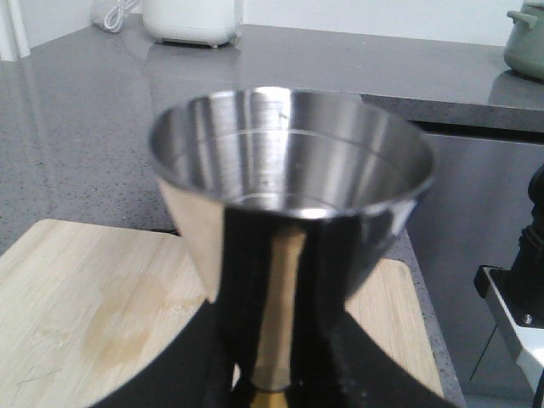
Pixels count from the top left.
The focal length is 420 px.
### Am I right that the steel jigger at (289,187) is closer to the camera than the white appliance at (192,22), or not? (yes/no)
yes

### dist the white appliance at (192,22) to point (95,15)?
302 millimeters

### In the actual world, point (476,35) is how far from the green pot at (527,42)?
407 millimeters

### Give the depth of point (95,15) relative to the camera.
1043 millimeters

### Find the distance between the green pot at (527,42) and the camera.
869 millimeters

### Please report the distance between the lens and point (218,336).
79 millimeters

### Going by depth from the camera, is point (14,206) the nearer one relative to point (476,35)? (yes/no)
yes

### distance point (410,357) and the steel jigger at (289,187)
167 millimeters

